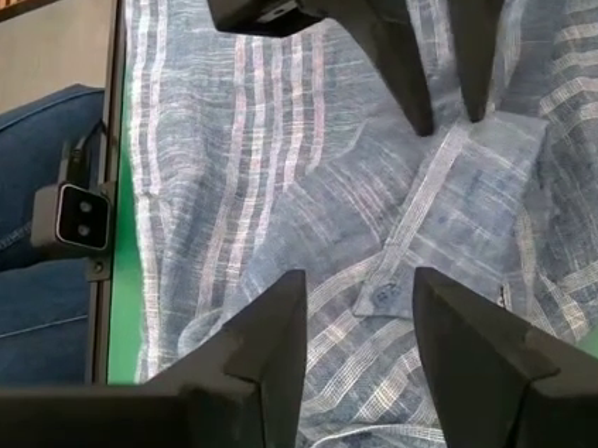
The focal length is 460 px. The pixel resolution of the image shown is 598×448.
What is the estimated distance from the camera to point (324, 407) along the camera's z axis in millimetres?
224

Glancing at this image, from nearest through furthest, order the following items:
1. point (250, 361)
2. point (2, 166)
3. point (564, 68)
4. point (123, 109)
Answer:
point (250, 361)
point (564, 68)
point (123, 109)
point (2, 166)

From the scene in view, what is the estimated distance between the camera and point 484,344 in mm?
69

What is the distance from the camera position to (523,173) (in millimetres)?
200

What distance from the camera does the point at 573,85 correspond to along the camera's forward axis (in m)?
0.252

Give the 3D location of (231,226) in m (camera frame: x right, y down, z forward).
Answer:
(-0.047, 0.002, 0.320)

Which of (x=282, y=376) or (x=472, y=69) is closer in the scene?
(x=282, y=376)

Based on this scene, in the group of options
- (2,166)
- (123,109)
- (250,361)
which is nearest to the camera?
(250,361)

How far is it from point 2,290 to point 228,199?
0.363 m

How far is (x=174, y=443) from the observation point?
0.037m

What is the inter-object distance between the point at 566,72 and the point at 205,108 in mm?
243

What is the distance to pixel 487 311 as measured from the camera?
0.080 m

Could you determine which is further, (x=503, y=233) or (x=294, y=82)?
(x=294, y=82)

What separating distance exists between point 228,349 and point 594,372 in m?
0.051

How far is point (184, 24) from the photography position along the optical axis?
0.379 metres

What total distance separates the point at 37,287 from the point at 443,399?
53.3cm

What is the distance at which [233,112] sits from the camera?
34.4 centimetres

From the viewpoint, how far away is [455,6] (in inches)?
6.96

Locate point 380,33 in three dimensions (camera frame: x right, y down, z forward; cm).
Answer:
(3.5, -8.1, 19.4)

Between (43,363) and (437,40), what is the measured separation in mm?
466

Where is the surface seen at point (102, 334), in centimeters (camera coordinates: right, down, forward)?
(-14.5, 8.2, 34.3)

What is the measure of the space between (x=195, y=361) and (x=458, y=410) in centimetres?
4.7

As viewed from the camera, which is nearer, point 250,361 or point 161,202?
point 250,361
